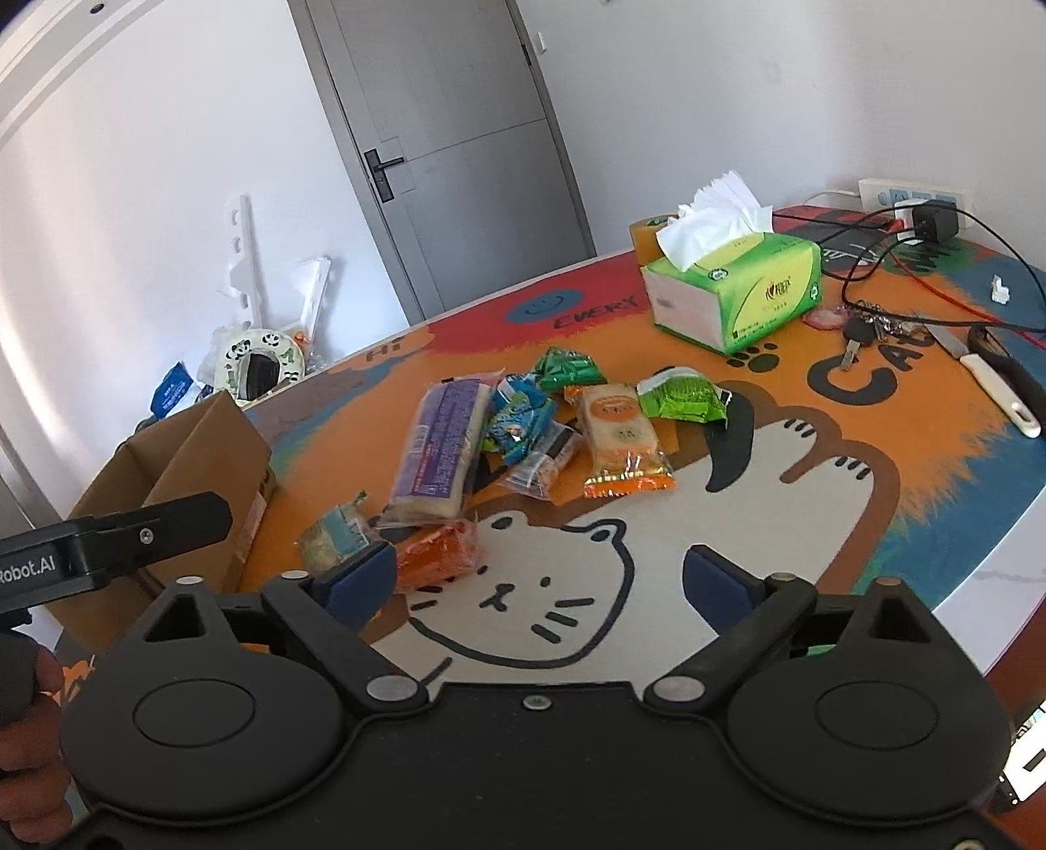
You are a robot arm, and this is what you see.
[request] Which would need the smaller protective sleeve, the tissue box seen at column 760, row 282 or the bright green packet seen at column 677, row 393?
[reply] the bright green packet
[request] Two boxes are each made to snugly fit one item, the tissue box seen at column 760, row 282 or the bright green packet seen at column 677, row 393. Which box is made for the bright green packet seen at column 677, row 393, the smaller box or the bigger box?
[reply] the smaller box
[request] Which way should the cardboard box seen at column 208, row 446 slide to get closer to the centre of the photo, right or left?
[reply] right
